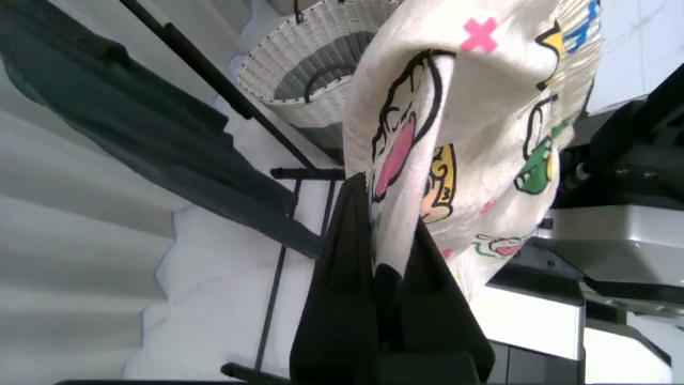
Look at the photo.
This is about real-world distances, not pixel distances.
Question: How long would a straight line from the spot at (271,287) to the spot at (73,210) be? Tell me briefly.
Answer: Straight line: 2.3 ft.

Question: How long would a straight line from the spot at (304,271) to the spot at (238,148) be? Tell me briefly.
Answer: Straight line: 2.1 ft.

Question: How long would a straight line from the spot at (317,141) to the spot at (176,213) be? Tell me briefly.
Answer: Straight line: 2.6 ft.

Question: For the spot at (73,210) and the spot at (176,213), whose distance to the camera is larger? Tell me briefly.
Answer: the spot at (176,213)

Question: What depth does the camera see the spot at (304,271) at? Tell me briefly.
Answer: About 4.0 ft from the camera.

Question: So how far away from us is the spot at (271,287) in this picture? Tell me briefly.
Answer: About 4.1 ft.

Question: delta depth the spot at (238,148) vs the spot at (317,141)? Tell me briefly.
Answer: My estimate is 1.4 ft.

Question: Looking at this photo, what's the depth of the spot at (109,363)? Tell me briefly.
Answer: About 4.1 ft from the camera.

